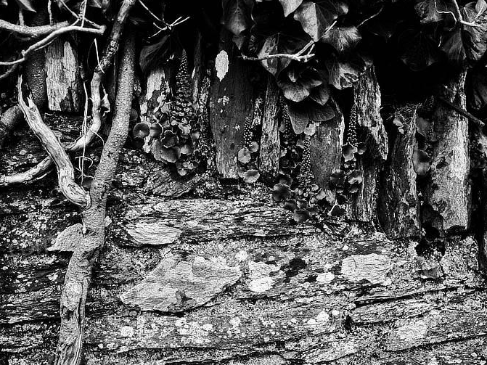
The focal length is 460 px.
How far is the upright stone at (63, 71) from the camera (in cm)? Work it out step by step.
Endpoints: (60, 38), (66, 112)
Actual size: about 39.2 cm
Size in the image = sqrt((66 - 60)^2 + (112 - 38)^2) = 74 px
Distance from the camera = focal length * actual size / size in the image = 460 * 39.2 / 74 = 243.7 cm
